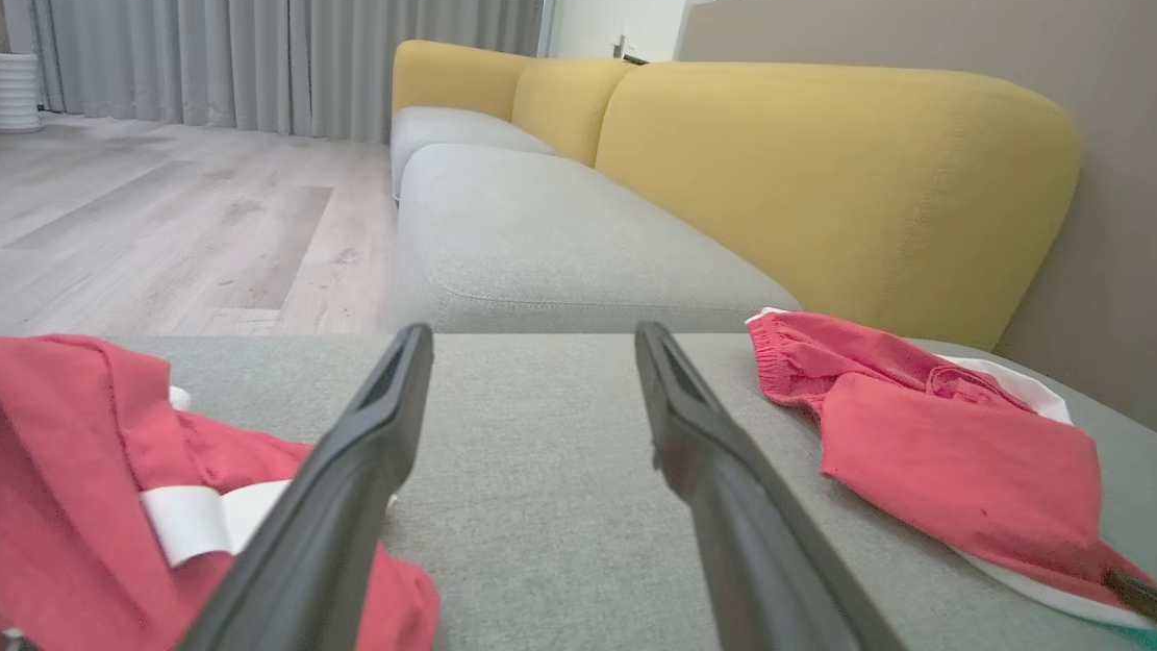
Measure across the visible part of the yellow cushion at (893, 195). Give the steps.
Real size ≈ 107.7 cm
Edges: (601, 137), (1057, 228)
Size in pixels = sqrt((1057 - 601)^2 + (228 - 137)^2) = 465 px
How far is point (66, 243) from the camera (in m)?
1.292
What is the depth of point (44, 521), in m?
0.128
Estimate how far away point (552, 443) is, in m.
0.287
